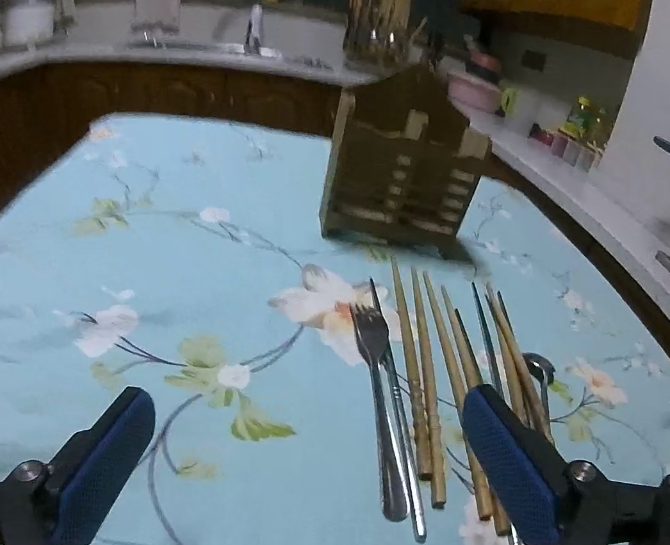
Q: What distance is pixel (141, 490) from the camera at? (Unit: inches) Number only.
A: 5.9
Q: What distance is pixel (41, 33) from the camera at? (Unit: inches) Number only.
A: 44.2
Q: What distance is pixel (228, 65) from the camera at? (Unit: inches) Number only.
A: 45.6
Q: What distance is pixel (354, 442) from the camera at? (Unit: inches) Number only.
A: 8.2
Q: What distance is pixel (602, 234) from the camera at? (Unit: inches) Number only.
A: 22.0
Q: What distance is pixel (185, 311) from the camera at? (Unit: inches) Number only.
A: 10.1
